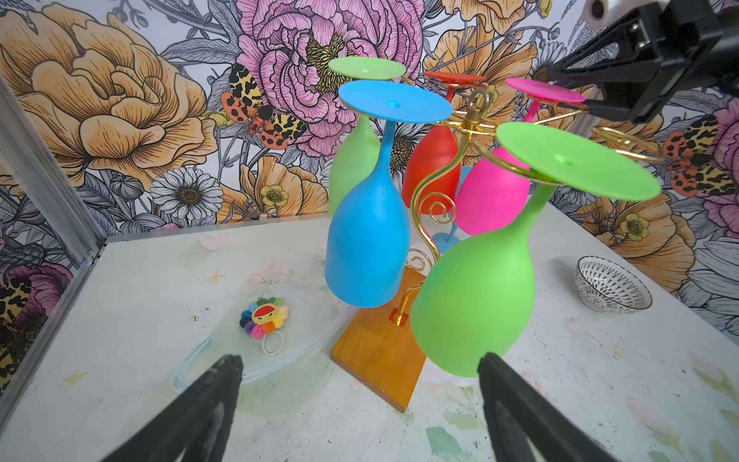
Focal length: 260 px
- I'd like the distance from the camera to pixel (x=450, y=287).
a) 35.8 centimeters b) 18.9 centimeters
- b
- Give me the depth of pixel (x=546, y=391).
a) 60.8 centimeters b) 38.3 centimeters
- b
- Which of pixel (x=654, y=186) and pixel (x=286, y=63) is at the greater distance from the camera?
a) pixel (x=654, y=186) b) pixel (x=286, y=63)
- b
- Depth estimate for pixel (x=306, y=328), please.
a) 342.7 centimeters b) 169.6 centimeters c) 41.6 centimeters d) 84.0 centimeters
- c
